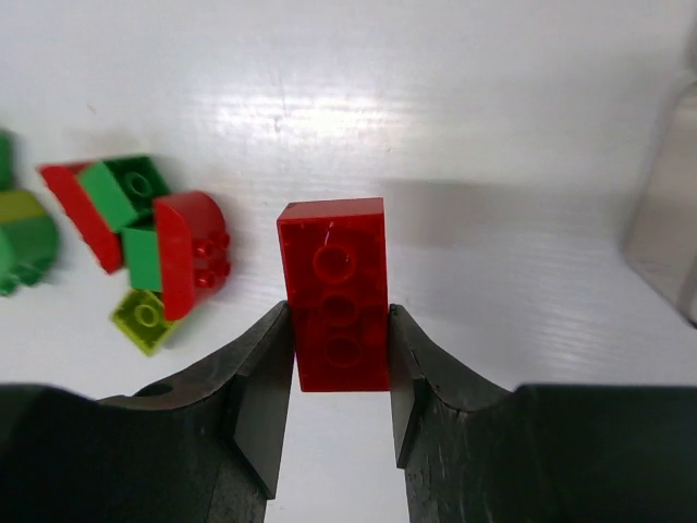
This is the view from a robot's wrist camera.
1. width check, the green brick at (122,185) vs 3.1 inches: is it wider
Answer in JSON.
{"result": false}
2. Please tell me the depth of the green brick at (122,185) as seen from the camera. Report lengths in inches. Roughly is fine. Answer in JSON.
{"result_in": 8}
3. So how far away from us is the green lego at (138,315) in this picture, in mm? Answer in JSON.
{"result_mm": 236}
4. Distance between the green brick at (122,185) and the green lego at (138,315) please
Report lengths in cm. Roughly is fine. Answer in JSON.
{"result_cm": 7}
